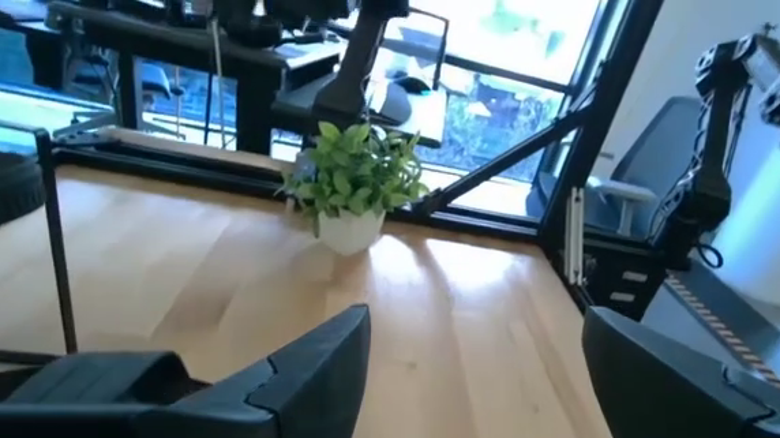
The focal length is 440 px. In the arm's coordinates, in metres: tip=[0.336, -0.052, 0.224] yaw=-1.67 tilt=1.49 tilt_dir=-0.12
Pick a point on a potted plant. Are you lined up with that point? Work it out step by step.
Potted plant: pixel (352, 178)
Going straight down, the gripper lands: below the image
Offset right in the image ≈ -0.079 m
Offset up in the image ≈ 0.401 m
Image right, in the arm's axes = (cos(yaw), sin(yaw)) = (cos(-1.67), sin(-1.67)) = (-0.099, -0.995)
Image up, in the arm's axes = (-sin(yaw), cos(yaw)) = (0.995, -0.099)
Move = offset right × image right + offset up × image up = -0.079 × (-0.099, -0.995) + 0.401 × (0.995, -0.099) = (0.407, 0.039) m
New position = tip + move = (0.336, -0.052) + (0.407, 0.039) = (0.743, -0.013) m
Distance to move = √(0.407² + 0.039²) = 0.409 m
Lined up (within 0.02 m)? 0.409 ≥ 0.02, so no
